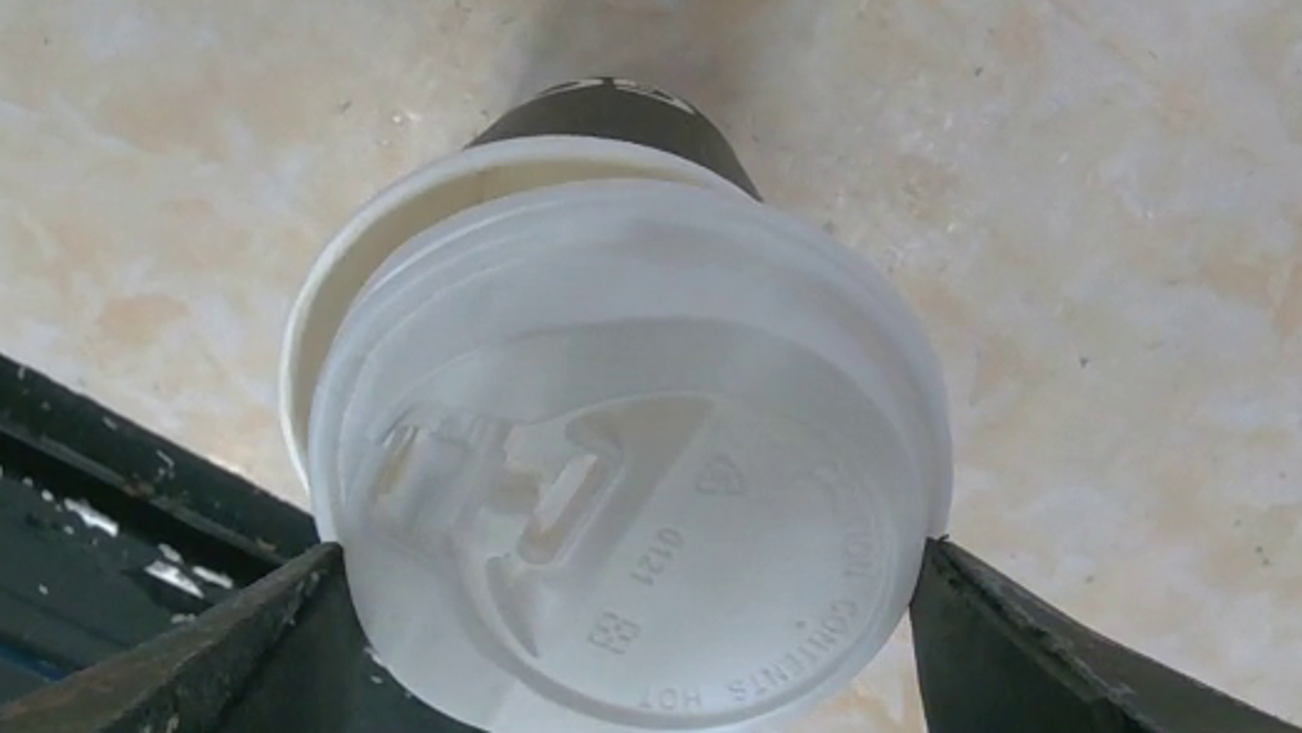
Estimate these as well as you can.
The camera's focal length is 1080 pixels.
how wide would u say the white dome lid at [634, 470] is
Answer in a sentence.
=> The white dome lid at [634, 470] is approximately 9.3 cm in width.
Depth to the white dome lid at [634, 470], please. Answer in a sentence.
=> The distance between the lens and the white dome lid at [634, 470] is 13.4 cm.
